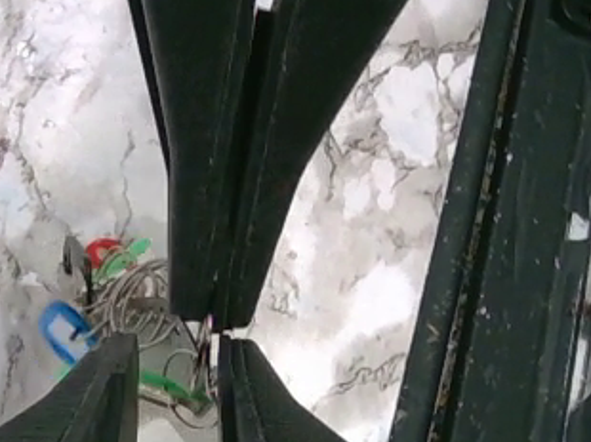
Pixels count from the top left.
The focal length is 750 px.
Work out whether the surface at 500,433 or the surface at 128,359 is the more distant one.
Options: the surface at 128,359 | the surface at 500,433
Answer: the surface at 500,433
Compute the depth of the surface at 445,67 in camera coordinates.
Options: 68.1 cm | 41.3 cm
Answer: 41.3 cm
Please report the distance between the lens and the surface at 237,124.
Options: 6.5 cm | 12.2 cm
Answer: 12.2 cm
